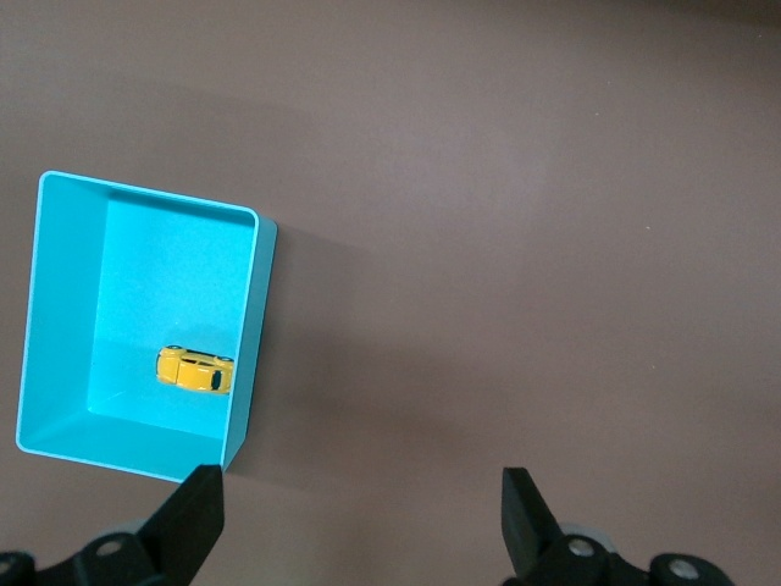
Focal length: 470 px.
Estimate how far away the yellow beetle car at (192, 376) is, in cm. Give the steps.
Physical size ~ 4.9 cm
Edges: (189, 390), (198, 352)
Size in the image = sqrt((198 - 189)**2 + (390 - 352)**2) = 39 px
Depth = focal length * physical size / size in the image = 470 * 4.9 / 39 = 59.1 cm
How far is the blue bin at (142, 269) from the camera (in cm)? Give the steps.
Physical size ~ 33.9 cm
Edges: (118, 469), (160, 192)
Size in the image = sqrt((160 - 118)**2 + (469 - 192)**2) = 280 px
Depth = focal length * physical size / size in the image = 470 * 33.9 / 280 = 56.9 cm
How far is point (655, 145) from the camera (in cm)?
56.6
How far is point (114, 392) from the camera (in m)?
0.631
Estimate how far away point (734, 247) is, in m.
0.576
